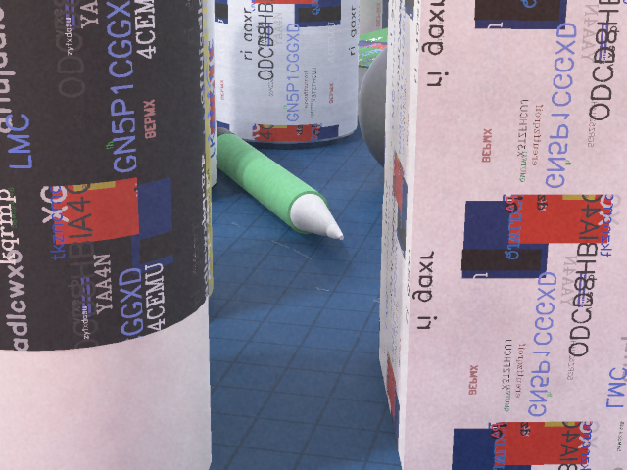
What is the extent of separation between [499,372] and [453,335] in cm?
1.3

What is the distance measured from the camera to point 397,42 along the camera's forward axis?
256mm

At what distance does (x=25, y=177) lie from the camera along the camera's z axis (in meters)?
0.200

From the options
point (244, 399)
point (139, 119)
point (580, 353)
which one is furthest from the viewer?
point (244, 399)

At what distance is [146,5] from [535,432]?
12.2 centimetres

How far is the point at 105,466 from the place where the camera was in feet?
0.722

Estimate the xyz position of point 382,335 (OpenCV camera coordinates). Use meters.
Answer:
(0.018, 0.026, 0.293)

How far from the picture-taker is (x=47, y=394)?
21.3 centimetres

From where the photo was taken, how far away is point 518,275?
0.231 meters

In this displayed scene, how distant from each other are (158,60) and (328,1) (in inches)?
12.72

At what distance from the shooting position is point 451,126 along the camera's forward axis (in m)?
0.221

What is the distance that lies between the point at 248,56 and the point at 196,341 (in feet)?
1.011

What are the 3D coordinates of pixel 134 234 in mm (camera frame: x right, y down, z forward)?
(-33, 0, 210)

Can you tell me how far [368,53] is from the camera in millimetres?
639

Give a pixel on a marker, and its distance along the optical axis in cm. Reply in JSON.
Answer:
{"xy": [274, 186], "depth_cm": 42.1}

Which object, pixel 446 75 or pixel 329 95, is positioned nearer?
pixel 446 75

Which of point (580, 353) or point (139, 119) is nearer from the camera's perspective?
point (139, 119)

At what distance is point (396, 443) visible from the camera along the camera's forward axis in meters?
0.260
